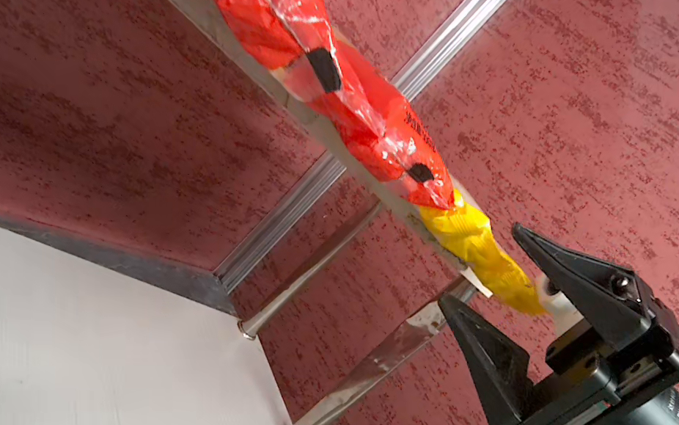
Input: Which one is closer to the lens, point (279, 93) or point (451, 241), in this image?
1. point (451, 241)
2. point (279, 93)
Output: 2
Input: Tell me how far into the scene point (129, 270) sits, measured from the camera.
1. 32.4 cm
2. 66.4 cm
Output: 2
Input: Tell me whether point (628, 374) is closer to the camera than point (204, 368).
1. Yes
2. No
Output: 1
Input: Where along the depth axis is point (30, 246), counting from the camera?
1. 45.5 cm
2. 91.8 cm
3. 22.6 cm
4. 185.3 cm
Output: 1
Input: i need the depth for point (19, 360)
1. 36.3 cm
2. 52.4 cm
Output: 1
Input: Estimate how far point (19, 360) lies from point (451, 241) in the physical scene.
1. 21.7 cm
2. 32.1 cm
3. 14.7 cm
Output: 2
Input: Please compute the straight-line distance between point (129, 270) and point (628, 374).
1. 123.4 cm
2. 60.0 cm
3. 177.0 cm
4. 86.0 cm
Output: 2
